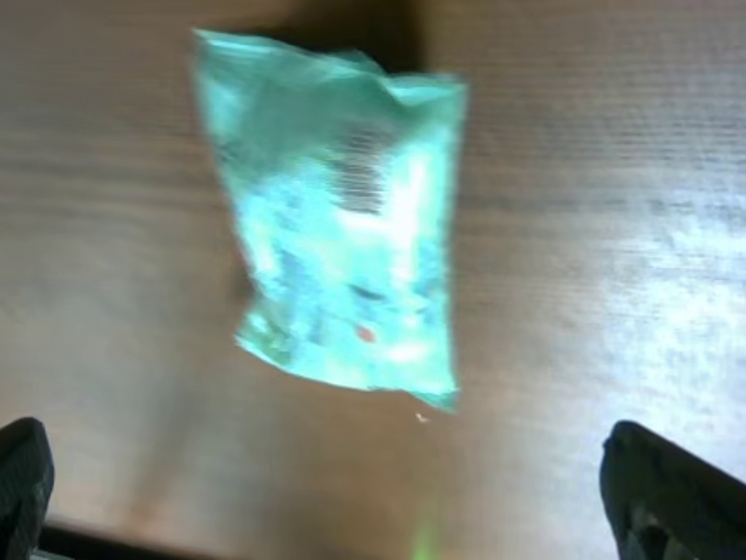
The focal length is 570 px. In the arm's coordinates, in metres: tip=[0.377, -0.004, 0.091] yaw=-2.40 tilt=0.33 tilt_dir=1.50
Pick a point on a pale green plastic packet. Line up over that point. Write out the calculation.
Pale green plastic packet: at (334, 134)
Spot straight below the gripper: (384, 229)
Offset right in the image: about -0.014 m
Offset up in the image: about 0.023 m
Image right, in the arm's axes = (cos(yaw), sin(yaw)) = (cos(-2.40), sin(-2.40)) = (-0.737, -0.675)
Image up, in the arm's axes = (-sin(yaw), cos(yaw)) = (0.675, -0.737)
Move = offset right * image right + offset up * image up = -0.014 * (-0.737, -0.675) + 0.023 * (0.675, -0.737) = (0.026, -0.008) m
Goal = tip + move = (0.377, -0.004) + (0.026, -0.008) = (0.403, -0.012) m
Distance to move = sqrt(0.026^2 + (-0.008)^2) = 0.027 m
Already lined up (within 0.02 m)? 0.027 >= 0.02, so no
